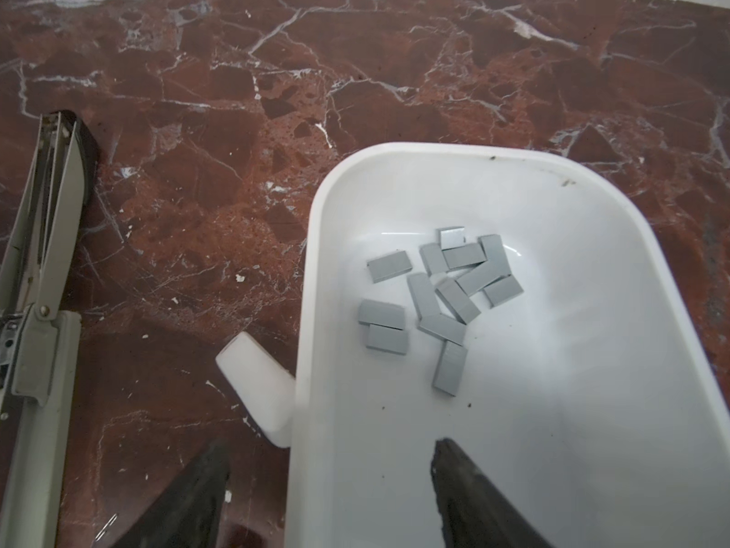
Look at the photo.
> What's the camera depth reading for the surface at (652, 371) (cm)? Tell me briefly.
16.0 centimeters, roughly.
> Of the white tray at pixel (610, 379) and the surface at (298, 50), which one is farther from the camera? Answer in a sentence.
The surface at (298, 50), it's more distant.
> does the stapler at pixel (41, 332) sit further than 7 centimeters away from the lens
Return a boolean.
true
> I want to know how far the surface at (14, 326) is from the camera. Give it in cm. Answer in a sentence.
Its depth is about 13.9 centimeters.
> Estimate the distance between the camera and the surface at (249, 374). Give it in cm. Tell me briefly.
Maybe 14.3 centimeters.
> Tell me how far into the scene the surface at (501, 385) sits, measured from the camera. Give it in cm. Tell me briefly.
19.1 centimeters or so.
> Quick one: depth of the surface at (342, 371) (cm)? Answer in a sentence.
The camera is 18.0 centimeters from the surface at (342, 371).
